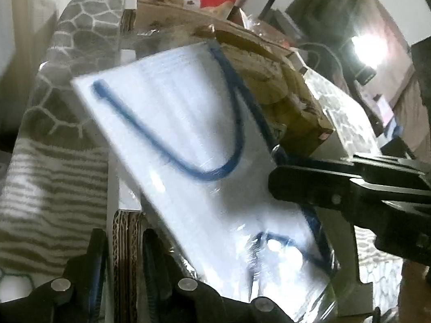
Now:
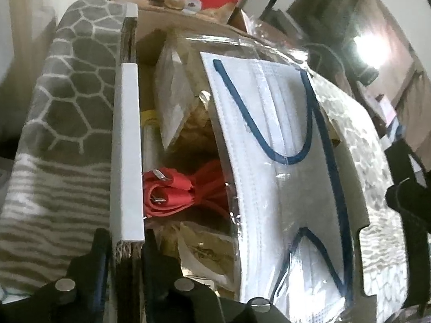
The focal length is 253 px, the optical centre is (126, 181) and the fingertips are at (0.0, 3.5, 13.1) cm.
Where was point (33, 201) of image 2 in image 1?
[33, 183]
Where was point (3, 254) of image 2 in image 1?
[1, 235]
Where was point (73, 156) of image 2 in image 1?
[73, 140]
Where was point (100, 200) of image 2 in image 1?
[99, 183]
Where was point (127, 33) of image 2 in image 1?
[126, 24]
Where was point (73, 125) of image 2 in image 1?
[73, 111]
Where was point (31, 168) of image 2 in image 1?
[31, 151]
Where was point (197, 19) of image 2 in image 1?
[195, 13]
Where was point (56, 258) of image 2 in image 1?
[55, 238]
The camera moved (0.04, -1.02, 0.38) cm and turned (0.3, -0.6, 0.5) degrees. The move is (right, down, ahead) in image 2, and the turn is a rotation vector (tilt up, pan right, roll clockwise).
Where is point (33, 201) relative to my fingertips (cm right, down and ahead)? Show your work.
Match in image 1: (33, 183)
Lens distortion: small
Corrected for the turn = (33, 183) rotated by (-0.3, 0.6, -0.5) degrees = (36, 185)
Parallax in y = 185 - 201 = -16 px
Pixels from centre = 185 - 181 = 4 px
Depth = (focal length * move down - pixels from centre * move ahead) / parallax = (253 * (-1.02) - 4 * 0.38) / (-16) = (-258.06 - 1.52) / (-16) = -259.58 / (-16) = 16.2 cm
Right of the camera: about -6.2 cm
Down from the camera: about 1.4 cm
From the fingertips = (right, down, depth) - fingertips = (-6.2, 1.4, 16.2) - (0.0, 3.5, 13.1) = (-6.2, -2.1, 3.1) cm
Would closing now pinch that exact spot? no
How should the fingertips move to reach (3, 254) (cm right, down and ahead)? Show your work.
Match in image 1: (1, 235)
Lens distortion: too large to triangulate
Depth by eye: about 14.2 cm
Right of the camera: about -7.8 cm
Down from the camera: about 4.7 cm
From the fingertips = (right, down, depth) - fingertips = (-7.8, 4.7, 14.2) - (0.0, 3.5, 13.1) = (-7.8, 1.2, 1.1) cm
Would closing now pinch that exact spot? no
